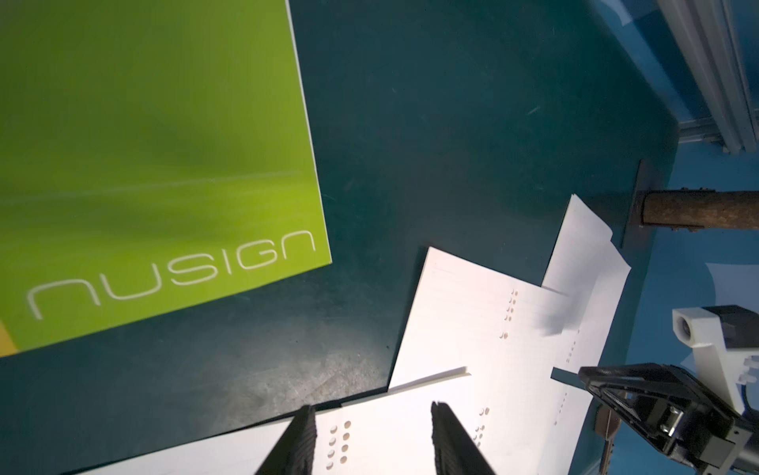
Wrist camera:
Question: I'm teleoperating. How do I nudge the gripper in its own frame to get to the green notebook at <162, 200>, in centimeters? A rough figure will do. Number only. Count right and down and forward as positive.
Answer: -11, -5, 6

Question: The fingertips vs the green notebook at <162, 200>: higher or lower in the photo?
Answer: Lower

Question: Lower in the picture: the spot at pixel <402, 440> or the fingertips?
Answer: The spot at pixel <402, 440>

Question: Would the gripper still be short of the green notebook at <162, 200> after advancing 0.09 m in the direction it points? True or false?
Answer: False

